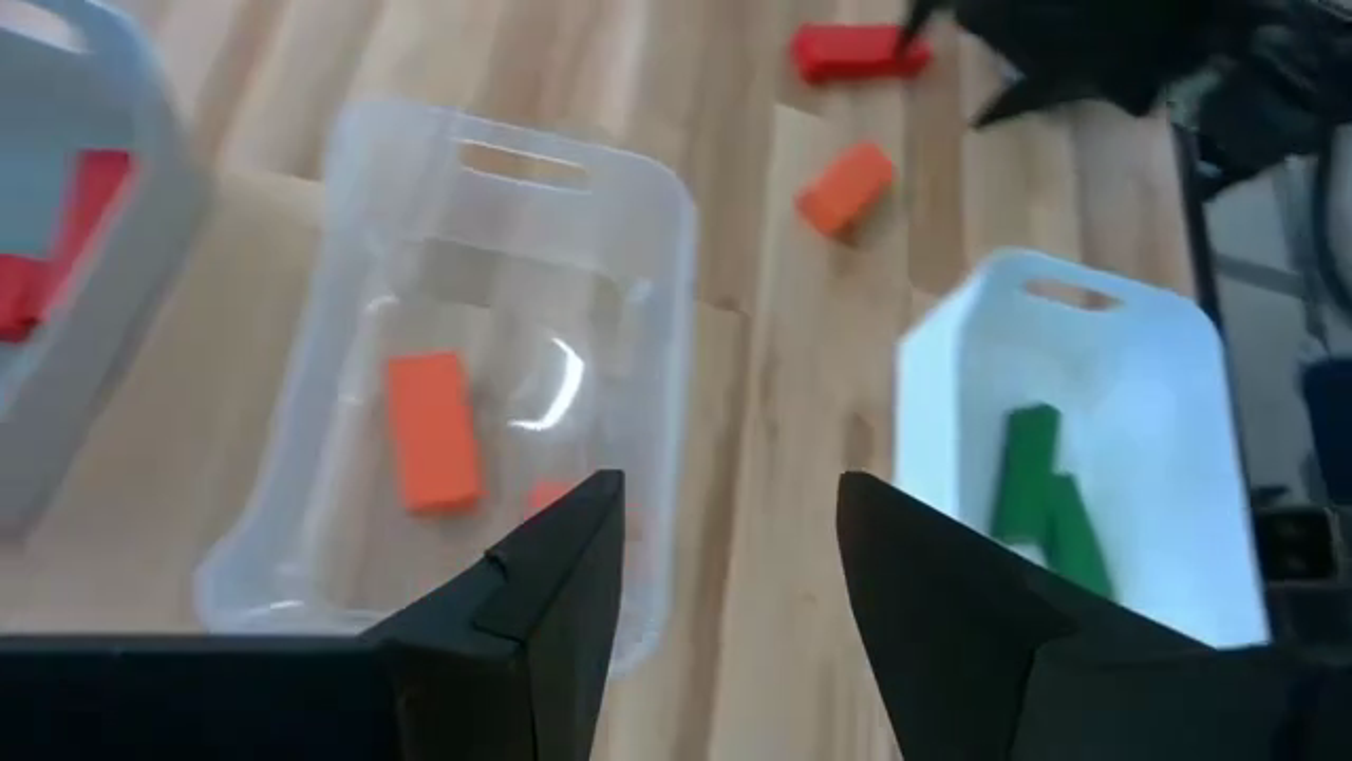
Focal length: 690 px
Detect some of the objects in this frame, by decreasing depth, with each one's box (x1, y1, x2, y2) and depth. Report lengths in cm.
red block: [790, 23, 932, 85], 41.3 cm
orange block: [796, 142, 894, 239], 38.5 cm
white plastic bin: [896, 249, 1270, 647], 37.4 cm
green block: [1044, 474, 1115, 600], 35.0 cm
green block: [991, 404, 1060, 545], 35.0 cm
clear plastic bin: [196, 101, 697, 670], 33.9 cm
red block: [38, 150, 133, 319], 27.7 cm
orange block: [387, 353, 484, 514], 27.1 cm

